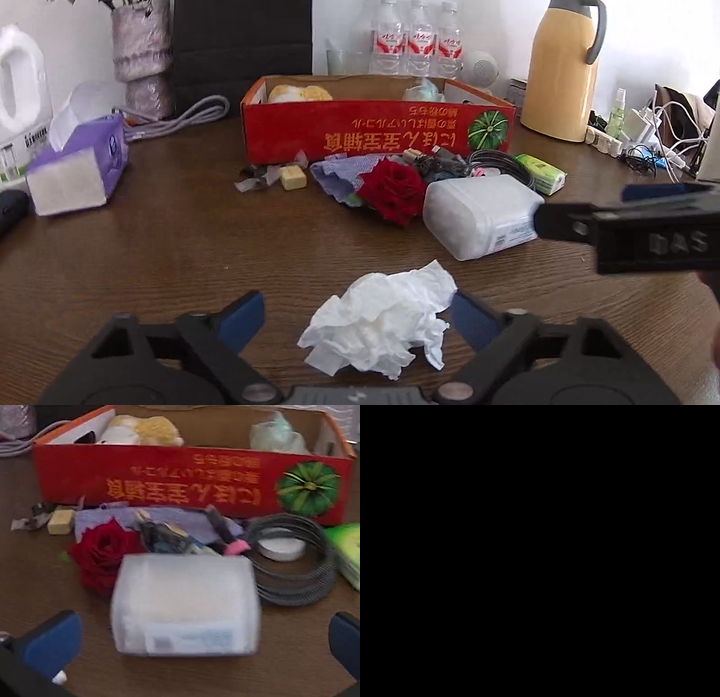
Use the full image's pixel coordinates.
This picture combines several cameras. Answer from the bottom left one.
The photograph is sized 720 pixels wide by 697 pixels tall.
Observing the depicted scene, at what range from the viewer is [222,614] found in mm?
214

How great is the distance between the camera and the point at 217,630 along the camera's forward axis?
0.21m

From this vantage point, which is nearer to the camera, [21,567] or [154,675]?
[154,675]

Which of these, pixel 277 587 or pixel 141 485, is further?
pixel 141 485

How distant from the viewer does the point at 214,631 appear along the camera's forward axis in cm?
21.3

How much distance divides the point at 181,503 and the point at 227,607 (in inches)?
7.25

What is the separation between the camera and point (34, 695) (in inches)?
2.61

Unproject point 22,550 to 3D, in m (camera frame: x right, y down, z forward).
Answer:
(-0.151, 0.001, 0.344)

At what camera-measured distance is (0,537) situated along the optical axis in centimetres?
36.5

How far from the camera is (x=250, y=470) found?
0.34m

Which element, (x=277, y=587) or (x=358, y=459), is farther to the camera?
(x=358, y=459)

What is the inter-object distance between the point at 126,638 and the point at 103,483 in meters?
0.21

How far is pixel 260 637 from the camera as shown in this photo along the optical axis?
24.4 centimetres

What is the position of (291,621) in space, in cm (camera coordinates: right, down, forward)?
(7.7, 5.0, 25.5)

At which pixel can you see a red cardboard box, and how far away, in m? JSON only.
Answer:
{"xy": [191, 483], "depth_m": 0.365}

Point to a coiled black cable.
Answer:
(295, 558)

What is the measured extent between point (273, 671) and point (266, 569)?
0.11 m

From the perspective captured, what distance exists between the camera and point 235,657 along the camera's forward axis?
0.23m

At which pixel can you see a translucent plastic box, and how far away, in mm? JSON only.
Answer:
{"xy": [186, 606], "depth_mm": 217}
